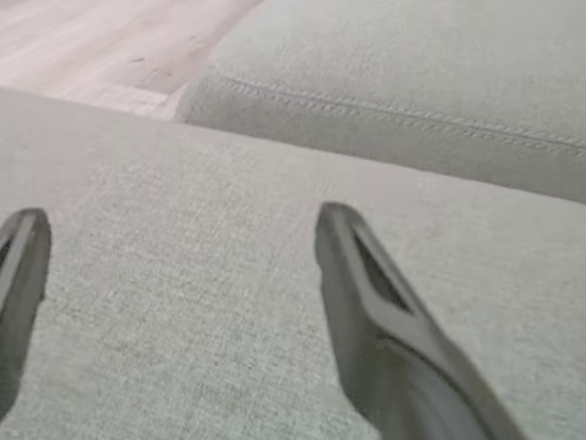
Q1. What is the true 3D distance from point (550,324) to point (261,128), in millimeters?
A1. About 312 mm apart.

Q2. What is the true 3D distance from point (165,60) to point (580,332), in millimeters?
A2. About 1284 mm apart.

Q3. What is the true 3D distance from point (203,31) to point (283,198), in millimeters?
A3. About 1395 mm apart.

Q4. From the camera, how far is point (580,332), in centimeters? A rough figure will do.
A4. Maybe 24 cm.

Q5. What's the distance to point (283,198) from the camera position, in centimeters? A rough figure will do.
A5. Roughly 29 cm from the viewpoint.

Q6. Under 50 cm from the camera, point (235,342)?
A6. Yes

